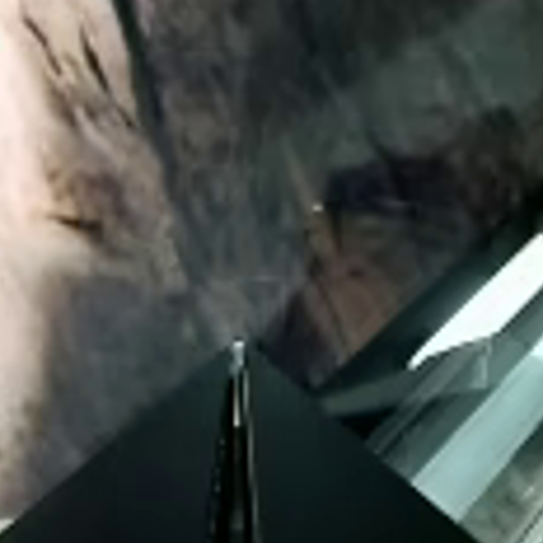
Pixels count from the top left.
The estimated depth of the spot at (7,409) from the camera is 41.3 centimetres.
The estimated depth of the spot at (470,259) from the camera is 62.4 centimetres.
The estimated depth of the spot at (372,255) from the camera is 56.4 centimetres.
